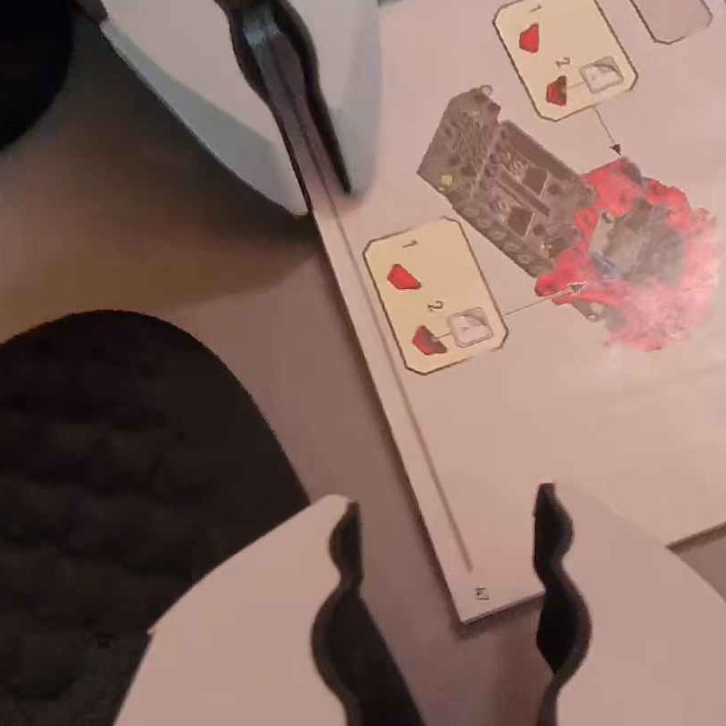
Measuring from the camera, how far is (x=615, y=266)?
0.630 ft

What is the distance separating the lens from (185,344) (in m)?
0.200

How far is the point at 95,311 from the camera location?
20.9 centimetres

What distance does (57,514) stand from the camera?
0.176 metres

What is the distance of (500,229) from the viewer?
0.206 meters

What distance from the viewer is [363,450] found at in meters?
0.185

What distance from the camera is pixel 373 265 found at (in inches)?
8.28

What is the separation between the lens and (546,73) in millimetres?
227

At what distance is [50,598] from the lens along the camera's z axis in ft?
0.543
